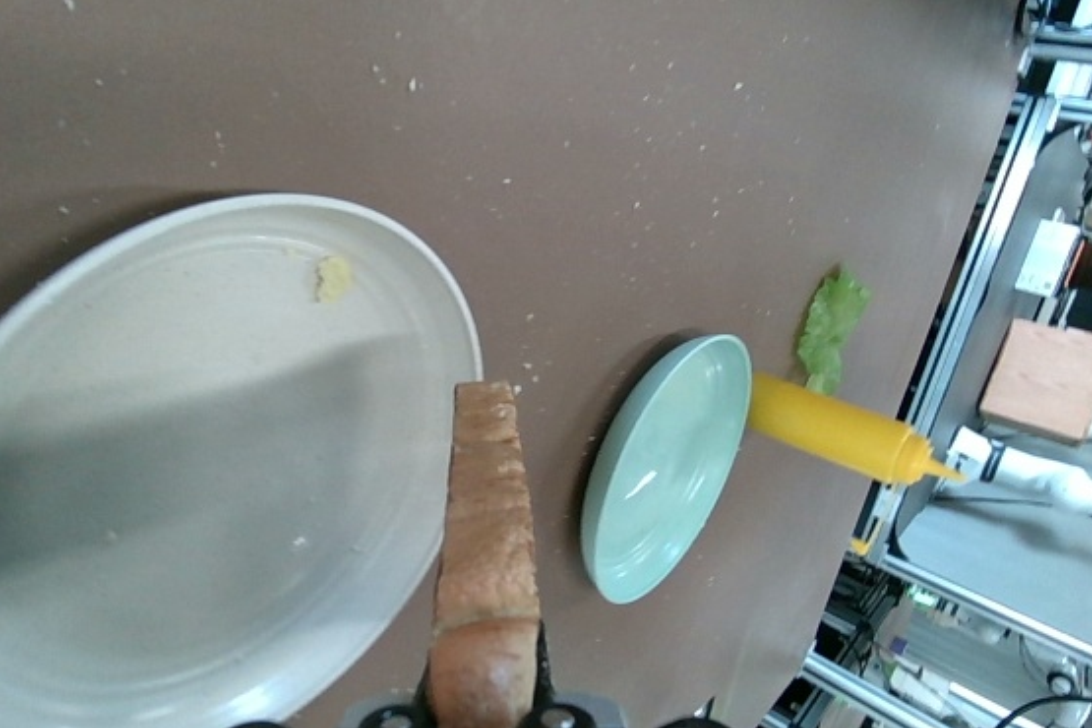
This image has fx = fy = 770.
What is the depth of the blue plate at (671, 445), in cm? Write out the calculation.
Actual size ≈ 19.0 cm
Opposite edges: (604, 596), (720, 335)
Size in pixels = √((720 − 604)² + (596 − 335)²) = 286 px
Depth = focal length × actual size / size in pixels = 770 × 19.0 / 286 = 51.2 cm
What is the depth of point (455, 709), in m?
0.117
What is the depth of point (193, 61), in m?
0.206
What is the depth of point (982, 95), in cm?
101.0
